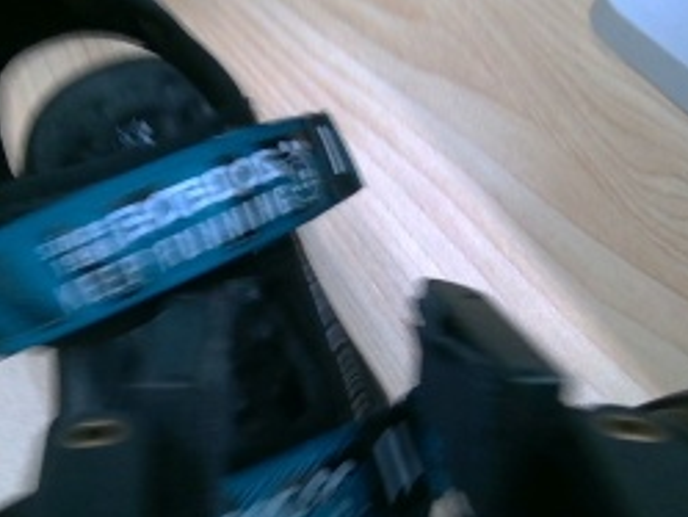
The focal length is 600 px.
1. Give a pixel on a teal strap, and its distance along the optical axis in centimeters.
<145, 230>, 9.6 cm
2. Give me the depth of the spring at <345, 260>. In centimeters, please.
No spring in this image
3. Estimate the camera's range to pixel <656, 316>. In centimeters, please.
Around 17.8 cm
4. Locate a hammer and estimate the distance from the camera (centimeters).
Hammer not visible
